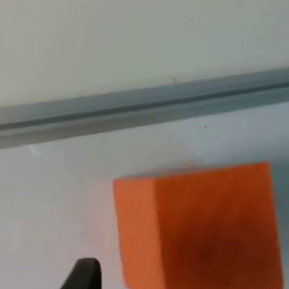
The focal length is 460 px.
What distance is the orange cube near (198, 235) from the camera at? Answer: About 171 mm
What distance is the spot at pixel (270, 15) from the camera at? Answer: About 259 mm
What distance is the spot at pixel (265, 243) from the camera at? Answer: About 180 mm
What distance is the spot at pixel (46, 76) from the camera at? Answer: About 214 mm
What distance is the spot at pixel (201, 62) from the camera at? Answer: About 242 mm
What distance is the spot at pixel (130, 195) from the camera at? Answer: About 191 mm
